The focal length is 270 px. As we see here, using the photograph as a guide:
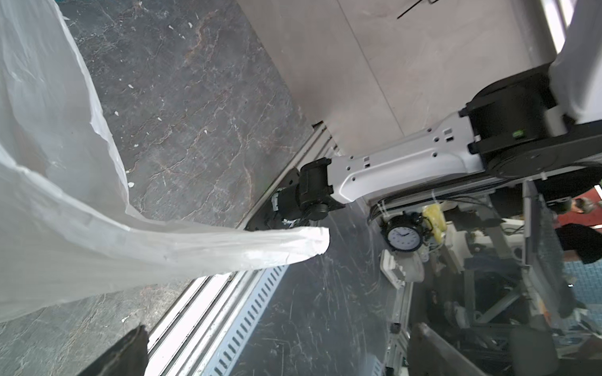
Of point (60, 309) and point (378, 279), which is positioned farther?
point (378, 279)

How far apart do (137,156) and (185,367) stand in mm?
278

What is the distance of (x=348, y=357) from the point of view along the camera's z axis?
58.1 centimetres

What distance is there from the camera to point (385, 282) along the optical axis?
0.795 meters

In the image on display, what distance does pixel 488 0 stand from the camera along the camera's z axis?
1.747 feet

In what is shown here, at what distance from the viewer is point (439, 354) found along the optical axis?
0.266 feet

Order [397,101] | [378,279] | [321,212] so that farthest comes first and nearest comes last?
[378,279] > [397,101] > [321,212]

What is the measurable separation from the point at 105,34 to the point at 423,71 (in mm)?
618

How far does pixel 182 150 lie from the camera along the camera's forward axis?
41.5 cm

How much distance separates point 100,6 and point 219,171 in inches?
11.23

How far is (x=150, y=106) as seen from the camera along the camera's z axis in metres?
0.394

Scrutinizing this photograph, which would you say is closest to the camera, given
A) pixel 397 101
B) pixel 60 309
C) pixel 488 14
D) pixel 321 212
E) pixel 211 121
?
pixel 60 309

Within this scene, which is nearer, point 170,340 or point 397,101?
point 170,340

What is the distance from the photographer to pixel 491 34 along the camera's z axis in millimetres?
557

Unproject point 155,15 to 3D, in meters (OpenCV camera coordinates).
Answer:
(-0.252, -0.278, 0.445)

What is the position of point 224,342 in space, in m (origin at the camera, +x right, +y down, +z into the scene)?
(-0.116, 0.216, 0.384)

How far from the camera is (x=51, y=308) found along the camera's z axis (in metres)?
0.252

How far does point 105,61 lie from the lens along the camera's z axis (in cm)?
35.9

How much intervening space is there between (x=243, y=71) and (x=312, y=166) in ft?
0.930

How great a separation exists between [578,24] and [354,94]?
1.683 feet

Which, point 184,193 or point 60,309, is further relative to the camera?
point 184,193

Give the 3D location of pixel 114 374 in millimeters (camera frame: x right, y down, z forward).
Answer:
(-54, 50, 70)

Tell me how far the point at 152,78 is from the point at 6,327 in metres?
0.343
